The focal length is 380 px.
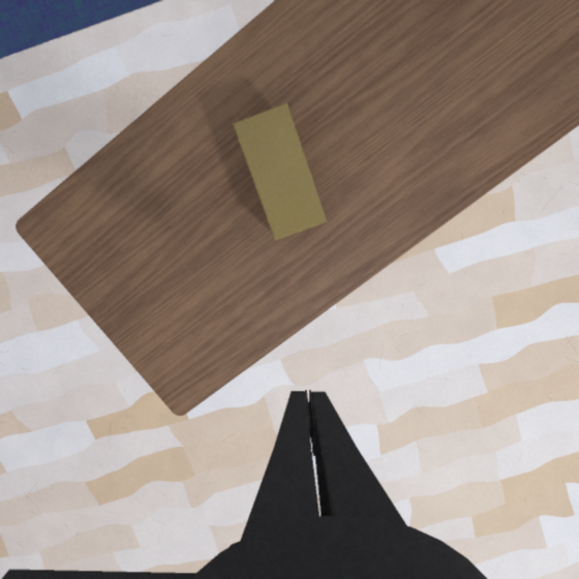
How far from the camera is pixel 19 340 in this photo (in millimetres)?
358

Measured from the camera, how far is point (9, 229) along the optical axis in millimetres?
342

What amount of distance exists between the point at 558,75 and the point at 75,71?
0.40 metres

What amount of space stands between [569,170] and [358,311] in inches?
8.52

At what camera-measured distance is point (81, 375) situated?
14.30 inches

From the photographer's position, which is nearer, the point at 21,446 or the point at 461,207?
the point at 461,207

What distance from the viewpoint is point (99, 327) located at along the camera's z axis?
0.35 m

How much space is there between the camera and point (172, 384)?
0.36 m

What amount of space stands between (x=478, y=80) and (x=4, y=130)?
40.2 cm

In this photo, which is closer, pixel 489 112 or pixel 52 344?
pixel 489 112

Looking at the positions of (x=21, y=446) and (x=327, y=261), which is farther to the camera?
(x=21, y=446)

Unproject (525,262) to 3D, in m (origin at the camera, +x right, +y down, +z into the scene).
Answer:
(0.211, -0.024, 0.342)

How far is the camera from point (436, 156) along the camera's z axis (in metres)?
0.33

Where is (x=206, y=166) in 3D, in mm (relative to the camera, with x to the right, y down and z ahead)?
(-72, -106, 331)

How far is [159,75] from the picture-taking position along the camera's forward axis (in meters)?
0.32

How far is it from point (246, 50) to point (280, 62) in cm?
3.0

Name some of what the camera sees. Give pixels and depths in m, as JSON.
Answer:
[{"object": "box", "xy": [280, 171], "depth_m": 0.267}]

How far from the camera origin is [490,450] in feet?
1.22
